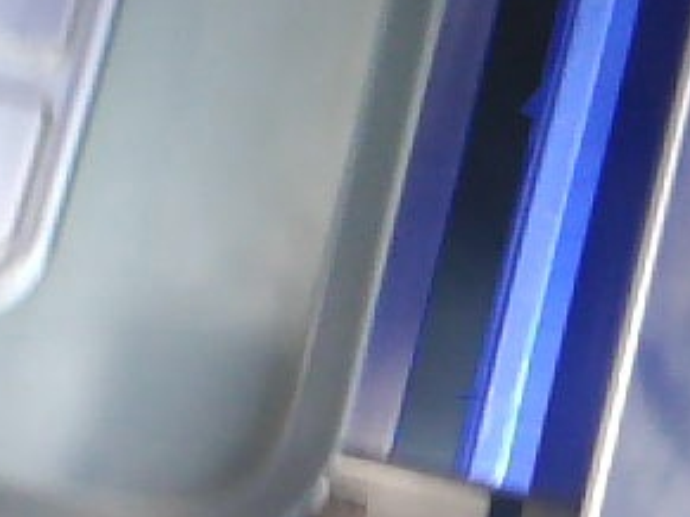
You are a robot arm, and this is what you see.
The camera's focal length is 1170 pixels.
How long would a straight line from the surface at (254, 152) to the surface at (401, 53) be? 3.3 cm
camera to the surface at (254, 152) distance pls 20.1 cm
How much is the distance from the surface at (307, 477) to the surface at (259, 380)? 1.8 cm
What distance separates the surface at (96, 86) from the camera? 19.9 cm
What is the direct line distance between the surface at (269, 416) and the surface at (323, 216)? 3.6 cm
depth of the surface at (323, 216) 20.1 cm
